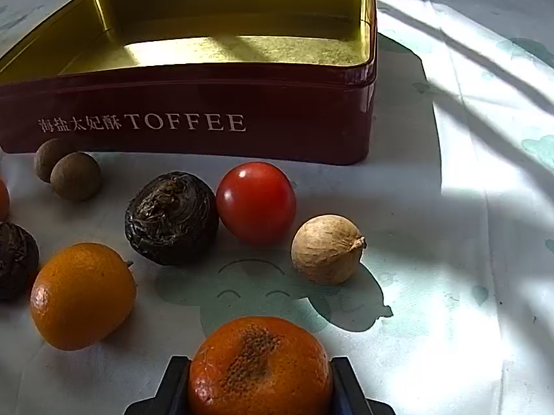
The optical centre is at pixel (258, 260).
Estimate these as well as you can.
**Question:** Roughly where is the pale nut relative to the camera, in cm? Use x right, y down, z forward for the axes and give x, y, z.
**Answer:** (2.3, -0.6, 13.1)

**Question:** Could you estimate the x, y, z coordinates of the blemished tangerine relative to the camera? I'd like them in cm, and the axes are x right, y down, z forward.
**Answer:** (0.1, 3.0, 9.5)

